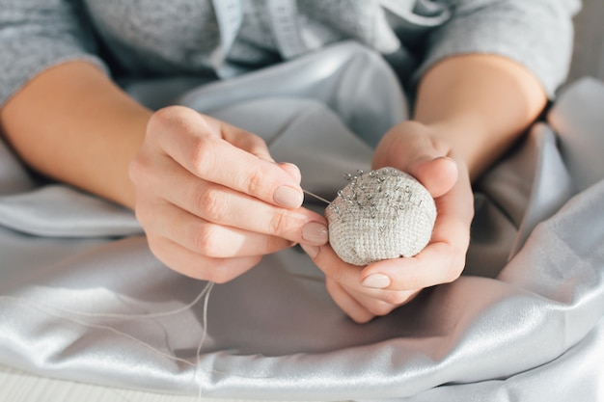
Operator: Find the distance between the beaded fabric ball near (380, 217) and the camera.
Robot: 0.413 m
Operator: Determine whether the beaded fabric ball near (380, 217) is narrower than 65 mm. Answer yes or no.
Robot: yes
